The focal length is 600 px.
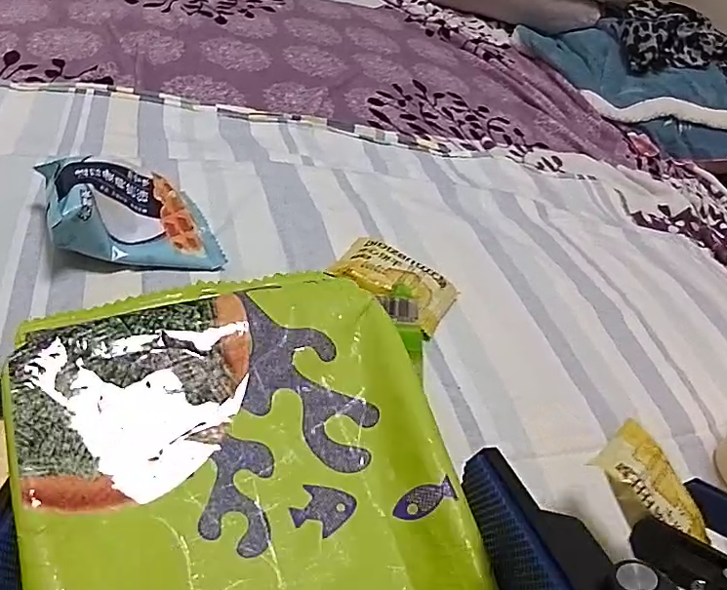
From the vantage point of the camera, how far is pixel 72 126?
1.639 ft

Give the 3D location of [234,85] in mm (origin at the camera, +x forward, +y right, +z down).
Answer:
(680, -148, -253)

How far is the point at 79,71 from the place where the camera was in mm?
598

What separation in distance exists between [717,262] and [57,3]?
95.4cm

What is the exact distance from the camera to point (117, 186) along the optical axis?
0.31 m

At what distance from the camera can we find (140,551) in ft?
0.29

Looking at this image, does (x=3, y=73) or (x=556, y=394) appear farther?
(x=3, y=73)

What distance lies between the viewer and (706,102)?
114.0 cm

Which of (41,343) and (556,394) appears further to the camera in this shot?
(556,394)

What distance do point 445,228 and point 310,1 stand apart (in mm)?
754

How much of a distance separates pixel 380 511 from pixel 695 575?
15.5 cm

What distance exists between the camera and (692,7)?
50.28 inches

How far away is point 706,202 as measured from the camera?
38.69 inches

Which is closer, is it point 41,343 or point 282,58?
point 41,343

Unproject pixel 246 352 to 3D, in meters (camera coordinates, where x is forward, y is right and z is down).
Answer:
(0.118, -0.023, 0.011)

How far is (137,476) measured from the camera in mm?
96

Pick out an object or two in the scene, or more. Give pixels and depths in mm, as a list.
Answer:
- big green salty seaweed bag [264, 537]: 96 mm

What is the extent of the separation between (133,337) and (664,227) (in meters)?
0.90
